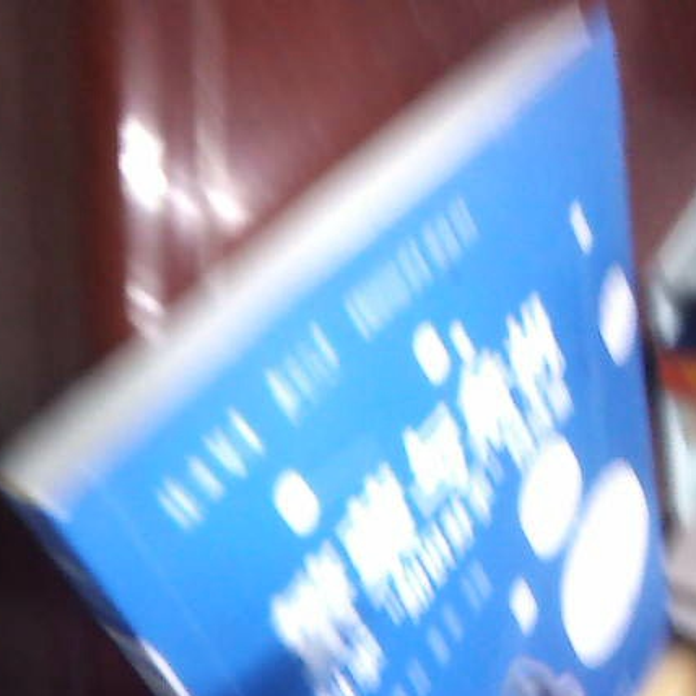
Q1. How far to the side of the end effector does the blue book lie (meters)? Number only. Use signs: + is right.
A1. 0.021

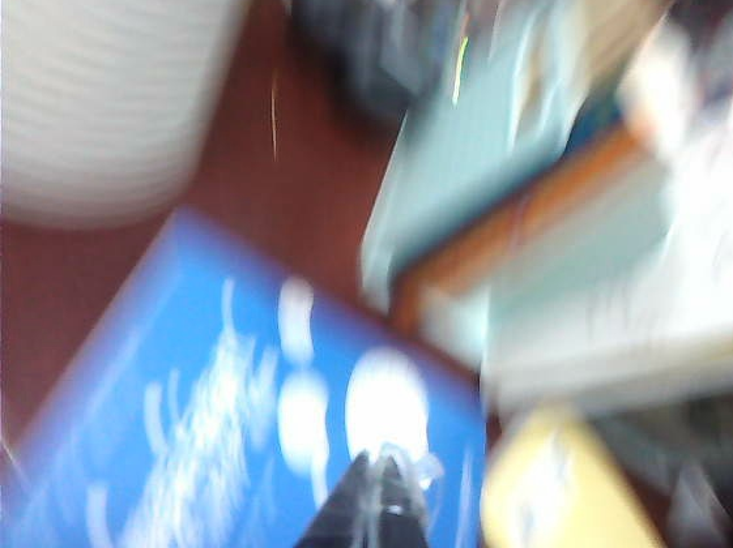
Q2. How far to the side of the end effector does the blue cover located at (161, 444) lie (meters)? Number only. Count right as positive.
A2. -0.100

